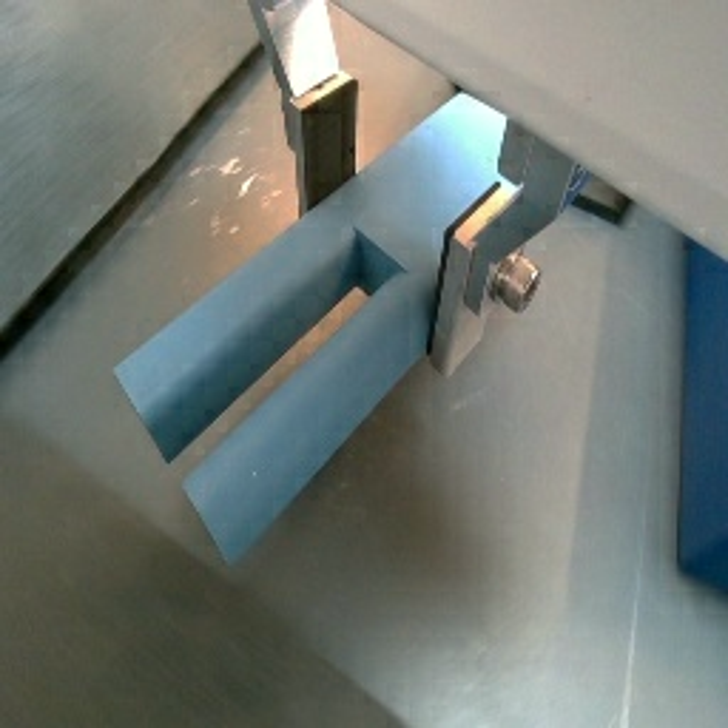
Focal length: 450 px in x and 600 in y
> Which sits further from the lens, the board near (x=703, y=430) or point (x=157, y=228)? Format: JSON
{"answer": "point (x=157, y=228)"}
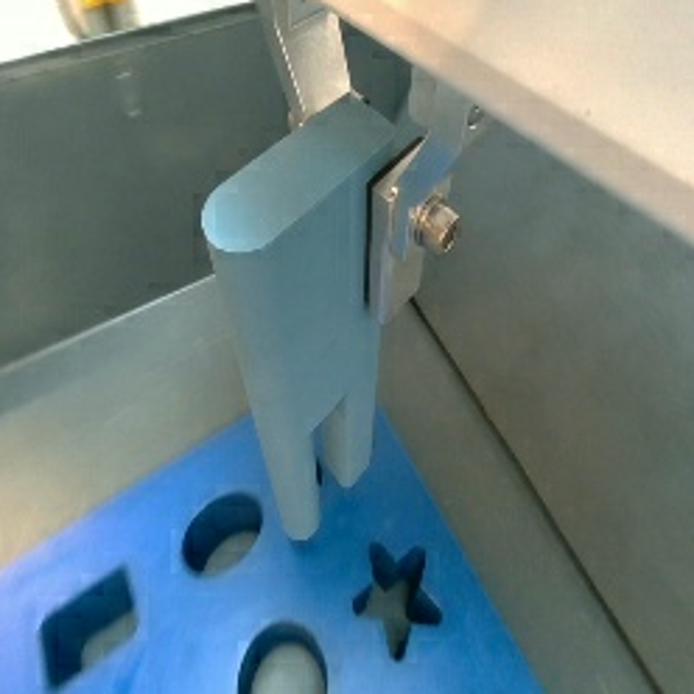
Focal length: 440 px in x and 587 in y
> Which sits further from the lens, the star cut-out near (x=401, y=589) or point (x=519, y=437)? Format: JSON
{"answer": "point (x=519, y=437)"}
